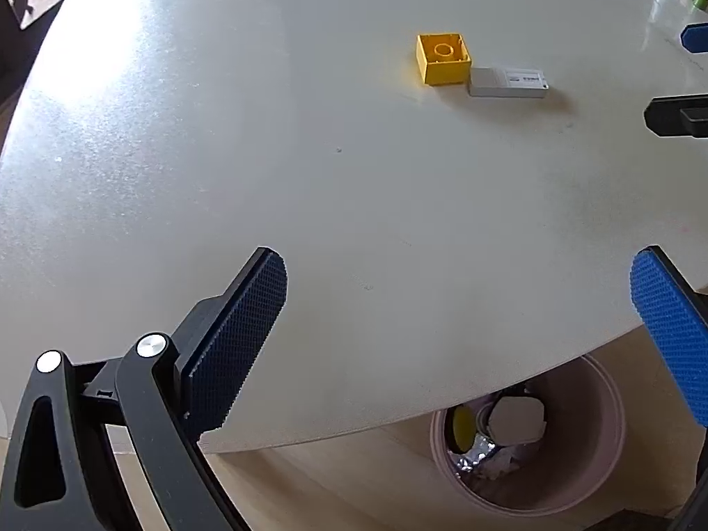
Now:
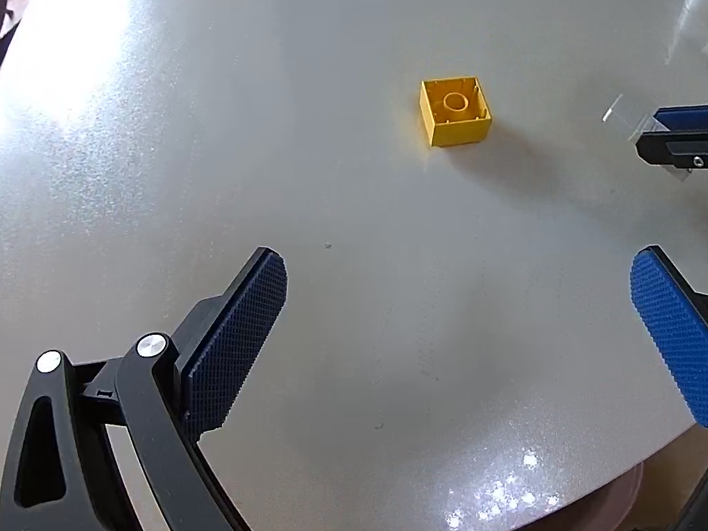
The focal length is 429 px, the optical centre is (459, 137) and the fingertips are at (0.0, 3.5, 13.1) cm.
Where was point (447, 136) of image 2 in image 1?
[437, 76]
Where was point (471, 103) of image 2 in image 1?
[456, 50]
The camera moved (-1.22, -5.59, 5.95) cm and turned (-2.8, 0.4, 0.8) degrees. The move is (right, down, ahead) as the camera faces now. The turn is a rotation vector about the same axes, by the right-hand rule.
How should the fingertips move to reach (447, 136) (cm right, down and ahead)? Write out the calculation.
Same point in image 1: (437, 76)
Lens distortion: small
With the camera's turn undone = (437, 76) rotated by (2.8, -0.4, -0.8) degrees = (433, 55)
Disparity in y = 55 - 136 = -81 px
Pixels from centre = 55 - 137 = -82 px
Depth = (focal length × move down - pixels from centre × move ahead) / disparity = (429 × (-5.59) - (-82) × 5.95) / (-81) = (-2398.11 - (-487.9)) / (-81) = -1910.21 / (-81) = 23.6 cm
Right of the camera = (x - centre x) × depth / focal length = (447 - 459) × 23.6 / 429 = -0.7 cm
Down from the camera = (y - centre y) × depth / focal length = (136 - 137) × 23.6 / 429 = -0.1 cm
From the fingertips = (right, down, depth) - fingertips = (-0.7, -0.1, 23.6) - (0.0, 3.5, 13.1) = (-0.7, -3.6, 10.5) cm
Between the fingers? no
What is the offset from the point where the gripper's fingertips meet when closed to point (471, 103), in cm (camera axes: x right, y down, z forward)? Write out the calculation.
Same point in image 1: (456, 50)
Lens distortion: small
With the camera's turn undone = (456, 50) rotated by (2.8, -0.4, -0.8) degrees = (452, 28)
Disparity in y = 28 - 103 = -75 px
Pixels from centre = 28 - 137 = -109 px
Depth = (focal length × move down - pixels from centre × move ahead) / disparity = (429 × (-5.59) - (-109) × 5.95) / (-75) = (-2398.11 - (-648.55)) / (-75) = -1749.56 / (-75) = 23.3 cm
Right of the camera = (x - centre x) × depth / focal length = (471 - 459) × 23.3 / 429 = 0.7 cm
Down from the camera = (y - centre y) × depth / focal length = (103 - 137) × 23.3 / 429 = -1.8 cm
From the fingertips = (right, down, depth) - fingertips = (0.7, -1.8, 23.3) - (0.0, 3.5, 13.1) = (0.7, -5.3, 10.2) cm
Between the fingers? no
